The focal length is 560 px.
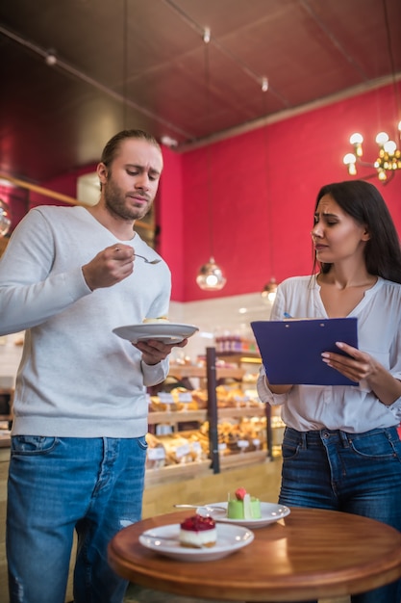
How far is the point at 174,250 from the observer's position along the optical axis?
29.2 ft

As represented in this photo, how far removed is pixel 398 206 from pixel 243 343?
8.89 feet

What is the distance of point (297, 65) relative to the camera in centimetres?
697

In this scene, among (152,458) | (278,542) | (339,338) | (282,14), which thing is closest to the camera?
(278,542)

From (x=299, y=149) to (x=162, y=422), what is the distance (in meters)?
5.20

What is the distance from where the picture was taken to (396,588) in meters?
1.56

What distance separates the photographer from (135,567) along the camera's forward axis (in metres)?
1.11

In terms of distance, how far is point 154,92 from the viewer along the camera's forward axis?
24.7 ft

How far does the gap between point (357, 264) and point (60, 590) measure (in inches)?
53.7

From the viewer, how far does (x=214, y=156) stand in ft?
28.9

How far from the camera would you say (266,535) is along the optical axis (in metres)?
1.36

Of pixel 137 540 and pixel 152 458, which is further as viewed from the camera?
pixel 152 458

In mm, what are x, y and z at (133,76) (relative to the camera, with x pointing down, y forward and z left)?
(-2822, 7078, 846)

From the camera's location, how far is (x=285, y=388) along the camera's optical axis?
1855 millimetres

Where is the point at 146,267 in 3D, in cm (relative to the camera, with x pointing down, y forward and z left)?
(-12, 196, 19)

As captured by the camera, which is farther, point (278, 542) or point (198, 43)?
point (198, 43)

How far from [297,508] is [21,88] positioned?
6.83 metres

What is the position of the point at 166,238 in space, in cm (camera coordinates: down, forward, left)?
(-98, 880, 53)

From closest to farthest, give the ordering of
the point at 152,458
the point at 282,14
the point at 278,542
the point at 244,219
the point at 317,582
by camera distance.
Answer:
the point at 317,582
the point at 278,542
the point at 152,458
the point at 282,14
the point at 244,219

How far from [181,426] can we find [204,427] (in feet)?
0.59

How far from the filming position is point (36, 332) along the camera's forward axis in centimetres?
169

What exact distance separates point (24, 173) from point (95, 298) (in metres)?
8.53

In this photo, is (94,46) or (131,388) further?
(94,46)
